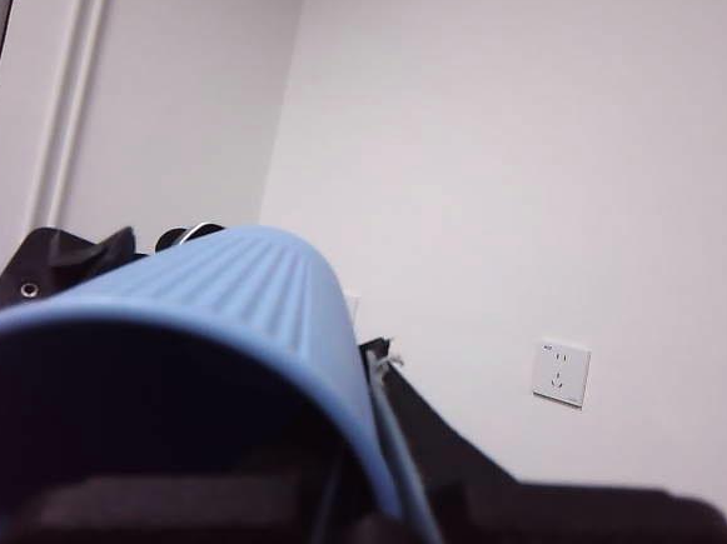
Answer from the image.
the spot at pixel (x=123, y=372) camera distance: 0.150 meters
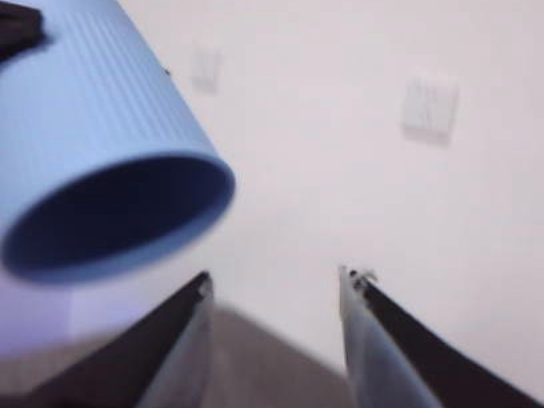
the spot at pixel (x=334, y=336) camera distance: 1.085 meters
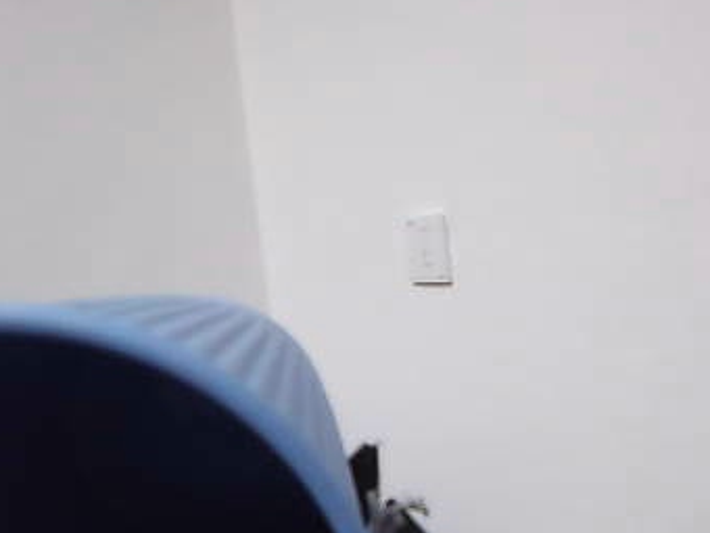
the spot at pixel (x=437, y=471) camera distance: 1.138 meters
